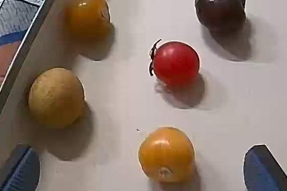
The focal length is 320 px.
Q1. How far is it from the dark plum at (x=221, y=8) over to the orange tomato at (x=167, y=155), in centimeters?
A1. Straight line: 7.5 centimeters.

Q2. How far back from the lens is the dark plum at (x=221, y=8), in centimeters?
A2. About 14.8 centimeters from the camera.

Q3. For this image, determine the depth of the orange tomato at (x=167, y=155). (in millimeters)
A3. It's 113 millimeters away.

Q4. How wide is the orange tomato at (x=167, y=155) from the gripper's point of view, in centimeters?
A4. 2.2 centimeters or so.

